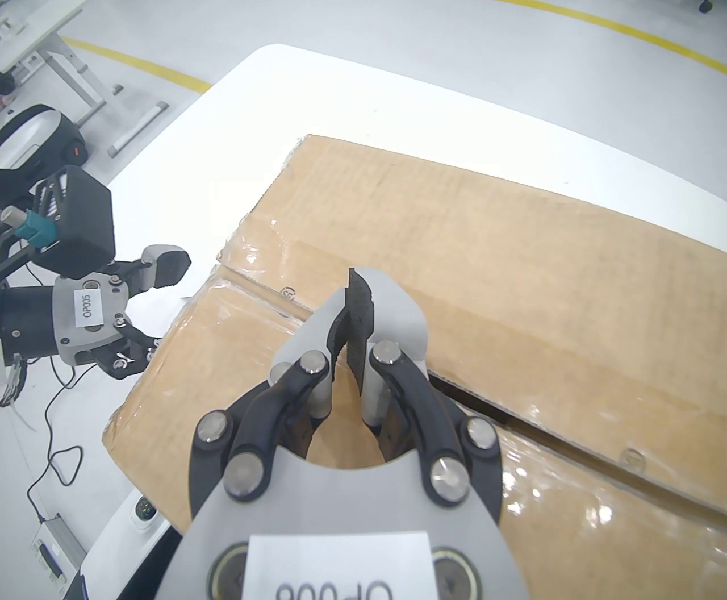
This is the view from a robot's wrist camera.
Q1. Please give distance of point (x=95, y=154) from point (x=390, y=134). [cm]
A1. 212 centimeters.

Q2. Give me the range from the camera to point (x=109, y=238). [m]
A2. 0.17 meters.

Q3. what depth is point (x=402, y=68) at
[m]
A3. 1.36 meters.

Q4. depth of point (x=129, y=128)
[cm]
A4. 161 centimeters.

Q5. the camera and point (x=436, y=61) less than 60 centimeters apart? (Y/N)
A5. N.

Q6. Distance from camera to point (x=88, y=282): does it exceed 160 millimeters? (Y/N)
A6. Y.

